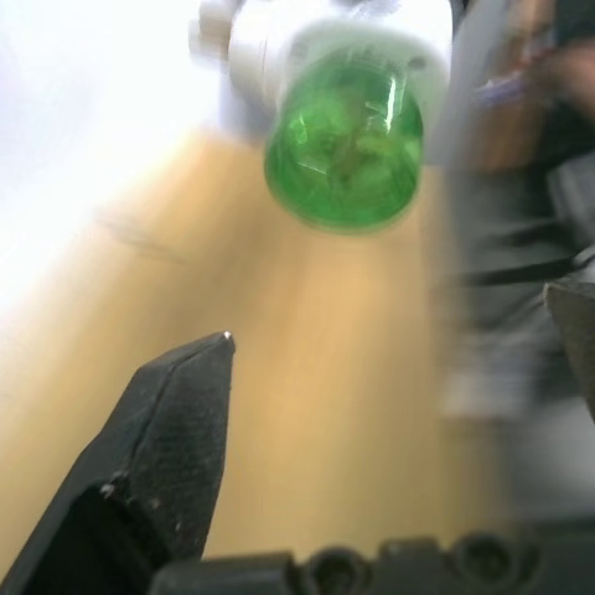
Q: Across, is the green liquid bottle at (342, 164) bigger than 8cm? Return a boolean.
A: false
Q: what is distance of the green liquid bottle at (342, 164) to the camera
Use centimeters.
A: About 15.0cm.
